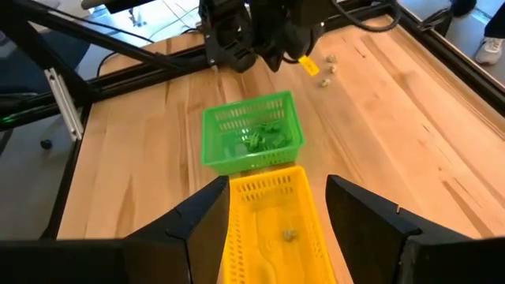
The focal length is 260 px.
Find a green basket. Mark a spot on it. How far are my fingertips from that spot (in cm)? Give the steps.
Where the fingertips would meet: pixel (282, 185), depth ≈ 10.9 cm
Green basket: pixel (235, 121), depth ≈ 44.9 cm
Forward = object depth - fingertip depth = 44.9 - 10.9 = 34.0 cm
Right of the fingertips ≈ -4.9 cm
Down from the fingertips ≈ -5.5 cm
Straight-line distance = √(forward² + right² + down²) = √(34.0² + (-4.9)² + (-5.5)²) = 34.8 cm
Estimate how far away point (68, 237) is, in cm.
40.2
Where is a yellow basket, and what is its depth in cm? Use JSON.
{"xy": [276, 252], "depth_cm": 33.1}
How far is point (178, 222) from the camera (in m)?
0.07
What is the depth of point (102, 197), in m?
0.44
